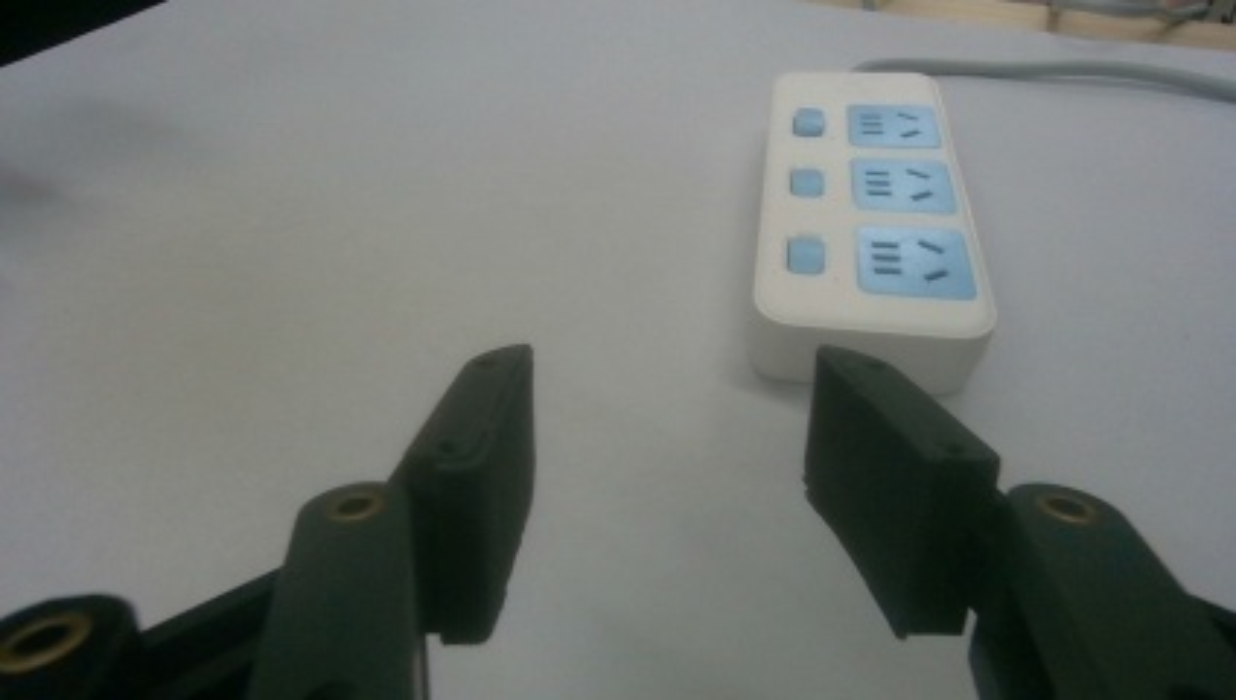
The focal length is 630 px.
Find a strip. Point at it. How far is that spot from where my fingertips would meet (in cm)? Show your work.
Where the fingertips would meet: at (666, 398), depth ≈ 11.2 cm
Strip: at (873, 220), depth ≈ 21.6 cm
Forward = object depth − fingertip depth = 21.6 − 11.2 = 10.4 cm
Right of the fingertips ≈ 7.9 cm
Down from the fingertips ≈ -5.3 cm
Straight-line distance = √(forward² + right² + down²) = √(10.4² + 7.9² + (-5.3)²) = 14.1 cm
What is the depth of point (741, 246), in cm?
25.9
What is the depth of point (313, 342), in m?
0.242
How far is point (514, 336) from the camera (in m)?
0.235
